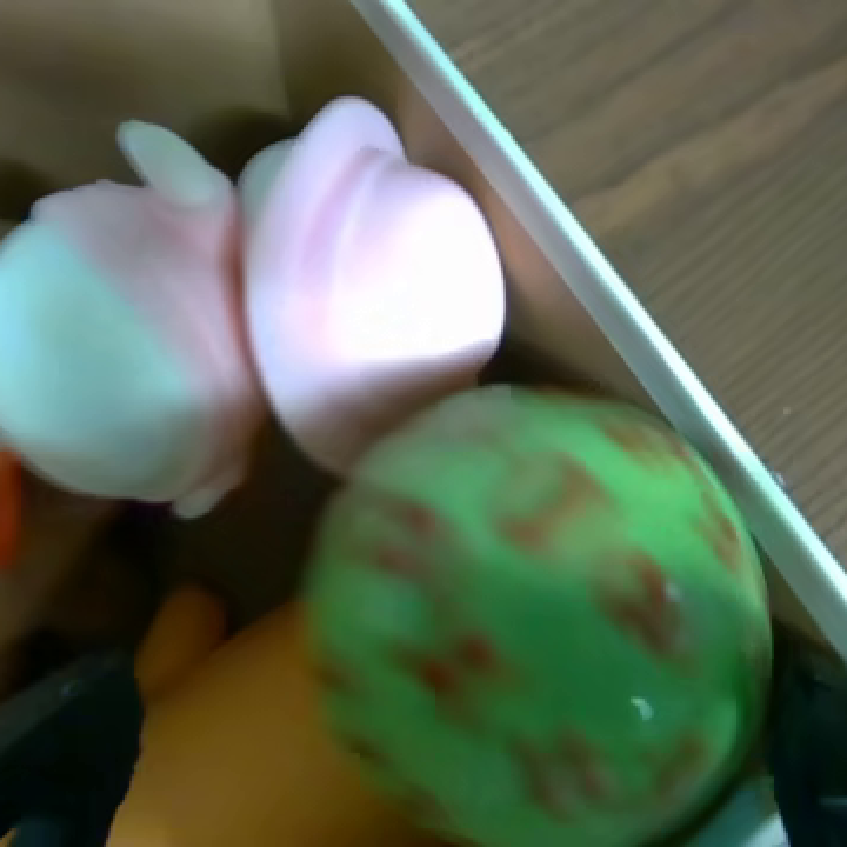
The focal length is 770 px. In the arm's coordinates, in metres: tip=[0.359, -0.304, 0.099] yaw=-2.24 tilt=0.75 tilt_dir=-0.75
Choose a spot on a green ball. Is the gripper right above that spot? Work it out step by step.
Green ball: pixel (542, 610)
Going straight down, the gripper lands at: (433, 694)
Gap right in the picture ~ 0.012 m
Gap up in the picture ~ 0.009 m
Picture right, in the arm's axes = (cos(yaw), sin(yaw)) = (cos(-2.24), sin(-2.24)) = (-0.620, -0.784)
Picture up, in the arm's axes = (-sin(yaw), cos(yaw)) = (0.784, -0.620)
Move = gap right * picture right + gap up * picture up = 0.012 * (-0.620, -0.784) + 0.009 * (0.784, -0.620) = (0.000, -0.015) m
New position = tip + move = (0.359, -0.304) + (0.000, -0.015) = (0.359, -0.319) m
Distance to move = sqrt(0.000**2 + (-0.015)**2) = 0.015 m
Lined up (within 0.02 m)? 0.015 < 0.02, so yes
